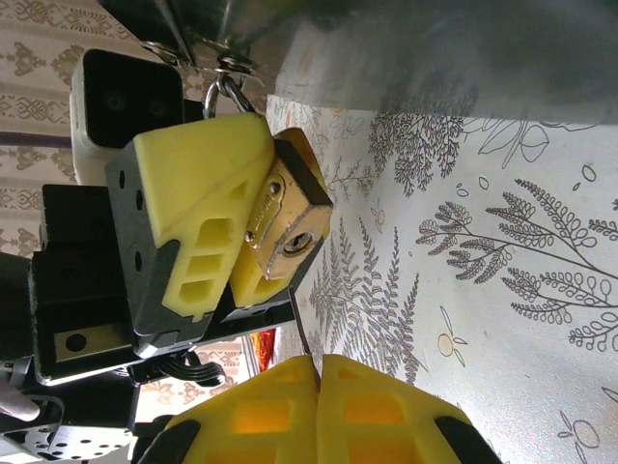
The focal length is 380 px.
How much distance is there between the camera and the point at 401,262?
167 mm

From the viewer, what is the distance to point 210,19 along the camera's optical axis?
77 millimetres

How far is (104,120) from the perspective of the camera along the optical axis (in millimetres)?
155

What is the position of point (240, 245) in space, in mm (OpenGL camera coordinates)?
(-21, -4, -110)

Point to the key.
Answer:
(303, 336)

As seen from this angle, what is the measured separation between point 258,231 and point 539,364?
0.268 feet

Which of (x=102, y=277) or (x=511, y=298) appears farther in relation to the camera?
(x=102, y=277)

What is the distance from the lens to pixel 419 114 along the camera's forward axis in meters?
0.159

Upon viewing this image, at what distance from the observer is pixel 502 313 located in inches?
4.32

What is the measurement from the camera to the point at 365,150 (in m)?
0.212

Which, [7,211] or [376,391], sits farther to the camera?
[7,211]

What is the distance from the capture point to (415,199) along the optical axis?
0.159 m

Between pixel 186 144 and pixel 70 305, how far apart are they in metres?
0.076

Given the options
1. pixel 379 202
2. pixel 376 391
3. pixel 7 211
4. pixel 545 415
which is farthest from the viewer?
pixel 7 211

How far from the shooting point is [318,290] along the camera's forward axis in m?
0.282

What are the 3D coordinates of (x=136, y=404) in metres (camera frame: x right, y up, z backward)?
(-0.110, -0.108, -0.234)

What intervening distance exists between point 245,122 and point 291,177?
0.064 feet

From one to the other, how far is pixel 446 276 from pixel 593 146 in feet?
0.209
